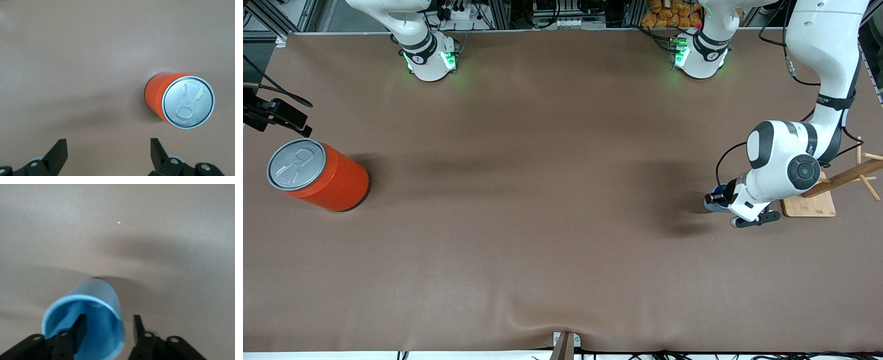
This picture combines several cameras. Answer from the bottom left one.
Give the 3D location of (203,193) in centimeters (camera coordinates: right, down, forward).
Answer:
(11.6, -11.1, 19.3)

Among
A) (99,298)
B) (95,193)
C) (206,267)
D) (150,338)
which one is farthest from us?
(206,267)

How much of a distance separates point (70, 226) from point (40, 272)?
0.281ft

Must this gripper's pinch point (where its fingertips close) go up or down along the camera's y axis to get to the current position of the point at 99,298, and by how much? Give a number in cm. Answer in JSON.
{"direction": "up", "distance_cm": 3.8}

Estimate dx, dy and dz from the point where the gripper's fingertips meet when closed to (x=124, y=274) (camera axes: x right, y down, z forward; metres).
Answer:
(0.019, -0.061, 0.061)

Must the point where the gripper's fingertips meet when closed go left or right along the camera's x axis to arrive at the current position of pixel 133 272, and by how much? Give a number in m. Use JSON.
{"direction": "right", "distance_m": 0.033}

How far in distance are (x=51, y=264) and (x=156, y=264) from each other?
0.532 ft

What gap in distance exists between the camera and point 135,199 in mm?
194

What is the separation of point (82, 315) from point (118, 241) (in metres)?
0.116

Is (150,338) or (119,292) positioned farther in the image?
(119,292)

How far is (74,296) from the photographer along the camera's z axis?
0.142 metres

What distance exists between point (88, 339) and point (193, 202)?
0.232 meters

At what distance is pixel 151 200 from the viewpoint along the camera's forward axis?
195 mm

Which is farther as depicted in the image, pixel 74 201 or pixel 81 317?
pixel 74 201

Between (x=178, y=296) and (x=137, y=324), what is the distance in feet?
0.434

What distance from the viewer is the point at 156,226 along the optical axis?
205 millimetres

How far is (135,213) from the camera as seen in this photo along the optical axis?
0.654 feet

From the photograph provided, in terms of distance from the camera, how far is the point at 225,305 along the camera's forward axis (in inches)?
9.71

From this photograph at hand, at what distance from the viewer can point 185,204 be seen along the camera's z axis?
19.7 centimetres

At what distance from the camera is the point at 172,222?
0.204 m

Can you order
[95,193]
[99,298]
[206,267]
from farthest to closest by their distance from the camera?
[206,267], [95,193], [99,298]

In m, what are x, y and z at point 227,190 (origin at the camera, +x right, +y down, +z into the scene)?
(0.148, -0.114, 0.193)

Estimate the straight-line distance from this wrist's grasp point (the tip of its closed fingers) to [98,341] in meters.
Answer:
0.030

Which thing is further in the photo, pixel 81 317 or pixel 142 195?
pixel 142 195

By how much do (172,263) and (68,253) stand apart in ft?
0.522

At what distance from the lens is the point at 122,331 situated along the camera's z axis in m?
0.149

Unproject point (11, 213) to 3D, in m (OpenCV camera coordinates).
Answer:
(-0.148, -0.084, 0.195)
